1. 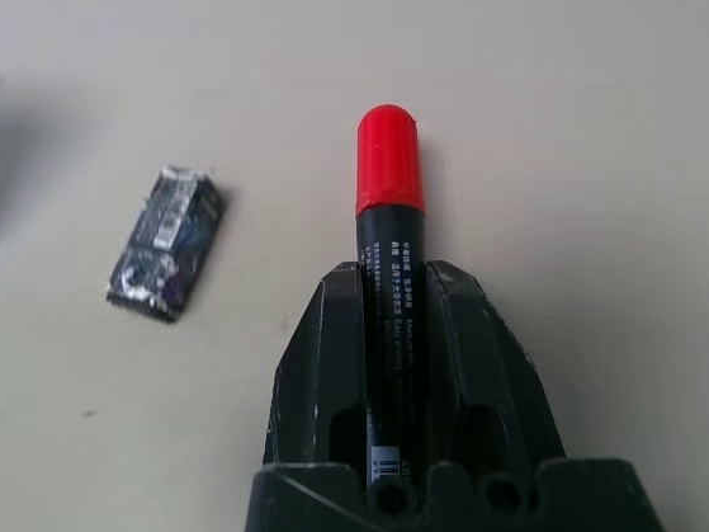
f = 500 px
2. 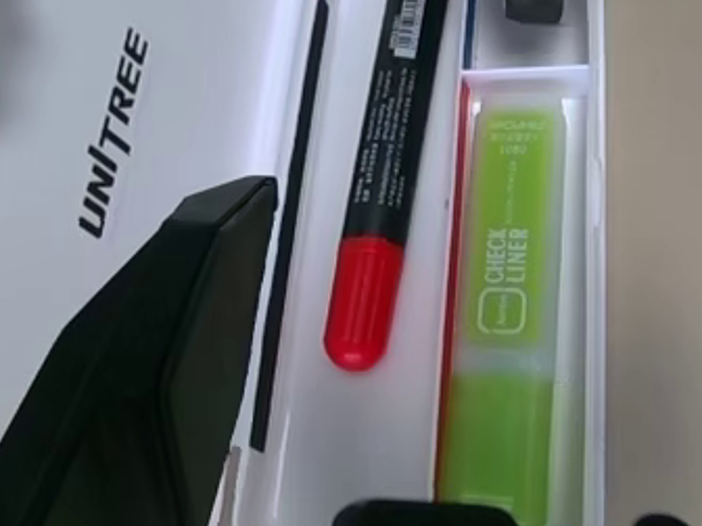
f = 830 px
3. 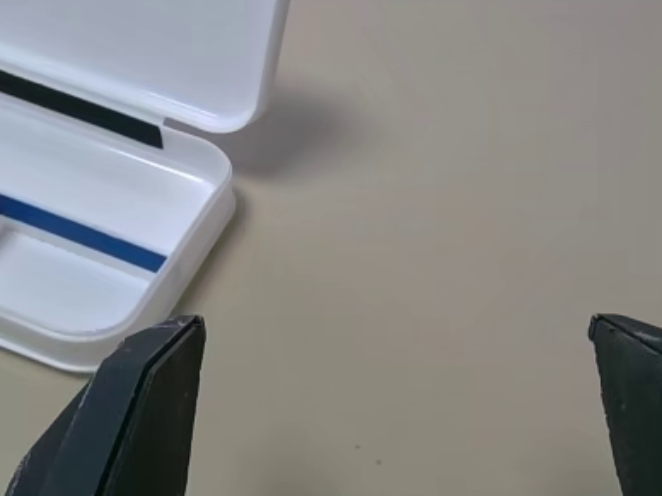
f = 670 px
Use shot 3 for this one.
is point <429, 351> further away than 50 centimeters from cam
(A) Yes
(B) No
B
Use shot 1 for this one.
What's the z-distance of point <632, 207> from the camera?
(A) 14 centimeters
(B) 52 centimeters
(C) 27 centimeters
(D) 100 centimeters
A
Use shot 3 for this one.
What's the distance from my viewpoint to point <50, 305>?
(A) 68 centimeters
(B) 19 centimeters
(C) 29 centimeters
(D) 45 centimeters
B
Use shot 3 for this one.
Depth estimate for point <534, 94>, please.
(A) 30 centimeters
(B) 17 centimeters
A
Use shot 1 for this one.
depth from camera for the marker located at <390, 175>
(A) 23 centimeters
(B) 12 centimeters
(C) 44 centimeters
B
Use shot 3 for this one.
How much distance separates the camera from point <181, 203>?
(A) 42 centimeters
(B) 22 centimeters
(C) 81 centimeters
B
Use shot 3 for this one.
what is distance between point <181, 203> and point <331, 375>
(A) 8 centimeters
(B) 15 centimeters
A
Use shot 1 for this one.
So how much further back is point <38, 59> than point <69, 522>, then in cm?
6 centimeters
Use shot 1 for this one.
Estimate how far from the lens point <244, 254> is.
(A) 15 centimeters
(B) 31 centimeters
A
